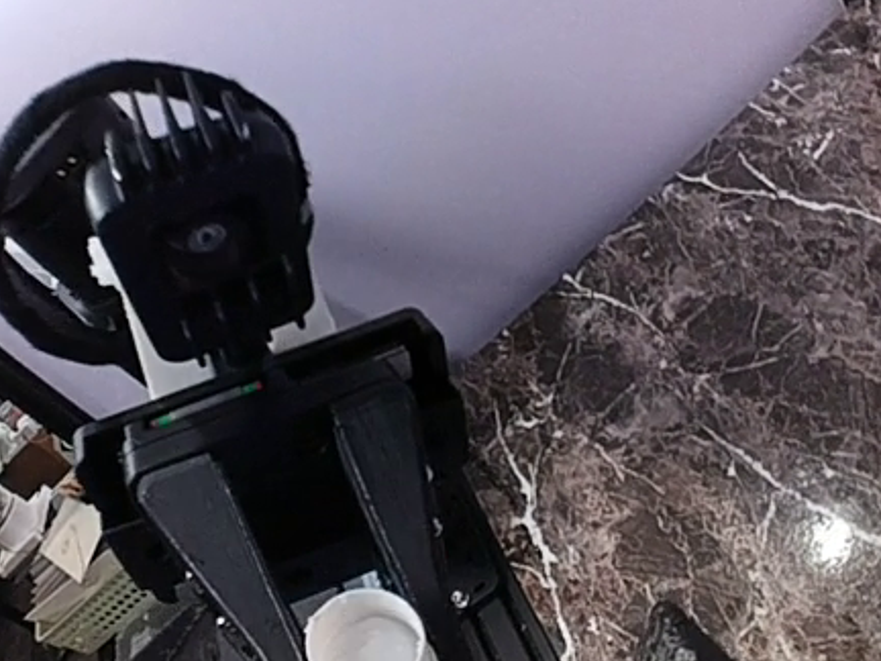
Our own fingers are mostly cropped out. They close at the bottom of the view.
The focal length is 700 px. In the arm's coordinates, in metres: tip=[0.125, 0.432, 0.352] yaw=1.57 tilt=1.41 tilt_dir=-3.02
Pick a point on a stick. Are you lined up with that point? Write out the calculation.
Stick: at (368, 659)
Going straight down, the gripper lands: below the picture
Error right in the picture ≈ -0.019 m
Error up in the picture ≈ 0.004 m
Picture right, in the arm's axes = (cos(yaw), sin(yaw)) = (cos(1.57), sin(1.57)) = (0.001, 1.000)
Picture up, in the arm's axes = (-sin(yaw), cos(yaw)) = (-1.000, 0.001)
Move = error right × picture right + error up × picture up = -0.019 × (0.001, 1.000) + 0.004 × (-1.000, 0.001) = (-0.004, -0.019) m
New position = tip + move = (0.125, 0.432) + (-0.004, -0.019) = (0.121, 0.413) m
Distance to move = √((-0.004)² + (-0.019)²) = 0.019 m
Lined up (within 0.02 m)? 0.019 < 0.02, so yes
